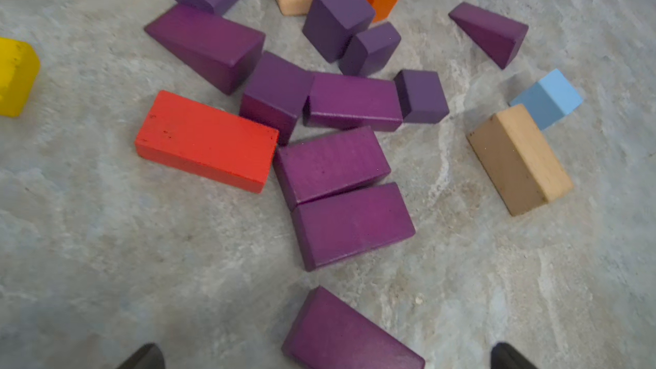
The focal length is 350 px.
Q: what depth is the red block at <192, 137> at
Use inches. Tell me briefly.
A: In this image, the depth of the red block at <192, 137> is roughly 6.4 inches.
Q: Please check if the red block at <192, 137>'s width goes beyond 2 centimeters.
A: Yes.
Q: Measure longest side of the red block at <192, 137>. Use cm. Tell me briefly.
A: The actual length of the red block at <192, 137> is close to 5.9 centimeters.
